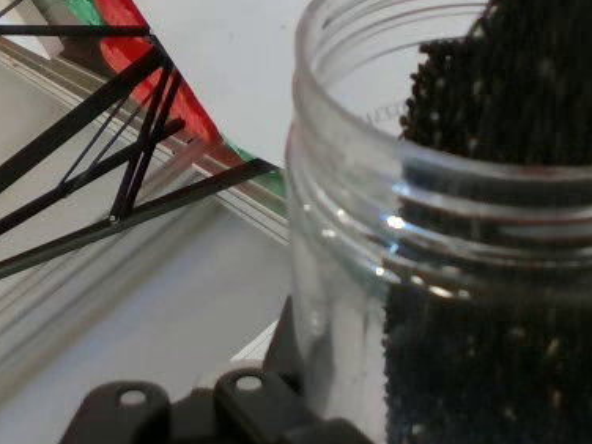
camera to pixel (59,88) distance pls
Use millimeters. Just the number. 1634
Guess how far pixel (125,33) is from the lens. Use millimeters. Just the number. 918
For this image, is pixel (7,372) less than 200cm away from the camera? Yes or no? Yes
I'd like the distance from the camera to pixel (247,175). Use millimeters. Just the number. 832
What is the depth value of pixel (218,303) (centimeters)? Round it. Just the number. 101
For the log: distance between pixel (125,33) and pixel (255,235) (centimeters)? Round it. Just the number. 28
